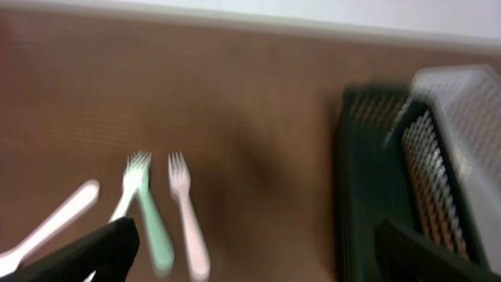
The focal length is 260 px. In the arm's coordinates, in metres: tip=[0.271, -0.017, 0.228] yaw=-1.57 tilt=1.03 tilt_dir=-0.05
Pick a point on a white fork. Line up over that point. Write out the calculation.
White fork: at (197, 255)
Spot straight below the gripper: (231, 281)
Error right in the picture ≈ -0.042 m
Error up in the picture ≈ 0.026 m
Picture right, in the arm's axes = (cos(yaw), sin(yaw)) = (cos(-1.57), sin(-1.57)) = (0.001, -1.000)
Picture up, in the arm's axes = (-sin(yaw), cos(yaw)) = (1.000, 0.001)
Move = error right × picture right + error up × picture up = -0.042 × (0.001, -1.000) + 0.026 × (1.000, 0.001) = (0.026, 0.042) m
Target = tip + move = (0.271, -0.017) + (0.026, 0.042) = (0.297, 0.025) m
Distance to move = √(0.026² + 0.042²) = 0.049 m
Lined up before moving (within 0.02 m)? 0.049 ≥ 0.02, so no
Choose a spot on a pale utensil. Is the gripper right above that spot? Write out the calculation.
Pale utensil: at (81, 200)
Spot straight below the gripper: (231, 281)
Error right in the picture ≈ -0.201 m
Error up in the picture ≈ 0.088 m
Picture right, in the arm's axes = (cos(yaw), sin(yaw)) = (cos(-1.57), sin(-1.57)) = (0.001, -1.000)
Picture up, in the arm's axes = (-sin(yaw), cos(yaw)) = (1.000, 0.001)
Move = error right × picture right + error up × picture up = -0.201 × (0.001, -1.000) + 0.088 × (1.000, 0.001) = (0.088, 0.201) m
Target = tip + move = (0.271, -0.017) + (0.088, 0.201) = (0.359, 0.184) m
Distance to move = √(0.088² + 0.201²) = 0.219 m
Lined up (within 0.02 m)? 0.219 ≥ 0.02, so no
